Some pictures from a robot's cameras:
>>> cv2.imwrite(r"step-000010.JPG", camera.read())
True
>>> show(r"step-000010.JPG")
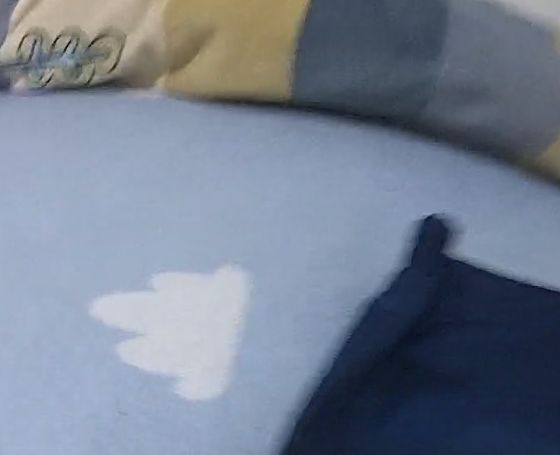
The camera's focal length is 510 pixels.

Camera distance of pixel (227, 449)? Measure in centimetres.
As far as I can tell, pixel (227, 449) is 22.3 cm from the camera.
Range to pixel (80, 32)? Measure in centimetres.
The camera is separated from pixel (80, 32) by 44.4 cm.
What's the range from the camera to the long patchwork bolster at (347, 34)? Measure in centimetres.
Measured from the camera, the long patchwork bolster at (347, 34) is 41.8 cm away.
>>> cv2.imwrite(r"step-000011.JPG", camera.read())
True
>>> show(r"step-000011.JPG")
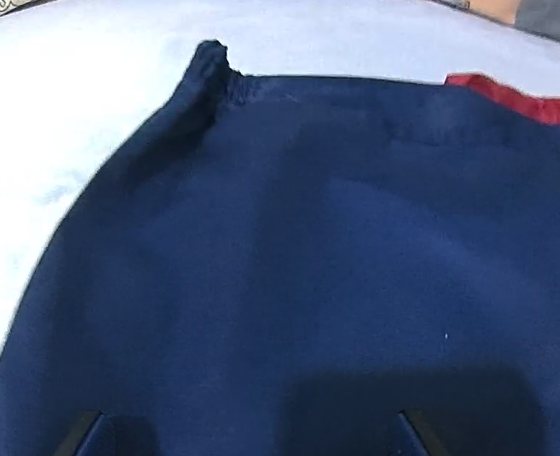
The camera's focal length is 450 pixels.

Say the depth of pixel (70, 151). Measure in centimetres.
The distance from the camera to pixel (70, 151) comes out to 26.5 cm.
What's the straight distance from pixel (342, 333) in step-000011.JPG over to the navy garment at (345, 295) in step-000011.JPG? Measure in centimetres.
distance from pixel (342, 333) in step-000011.JPG to the navy garment at (345, 295) in step-000011.JPG is roughly 1.5 cm
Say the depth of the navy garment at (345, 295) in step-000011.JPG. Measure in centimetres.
The distance from the camera to the navy garment at (345, 295) in step-000011.JPG is 14.6 cm.
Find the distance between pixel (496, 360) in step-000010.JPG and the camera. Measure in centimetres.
The estimated depth of pixel (496, 360) in step-000010.JPG from the camera is 23.8 cm.
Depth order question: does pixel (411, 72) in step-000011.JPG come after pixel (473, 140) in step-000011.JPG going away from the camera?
Yes.
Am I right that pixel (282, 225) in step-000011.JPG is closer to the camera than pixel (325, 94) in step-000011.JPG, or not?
Yes.
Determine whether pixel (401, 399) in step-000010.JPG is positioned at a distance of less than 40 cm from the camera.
Yes.
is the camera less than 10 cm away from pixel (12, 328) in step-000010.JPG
No.
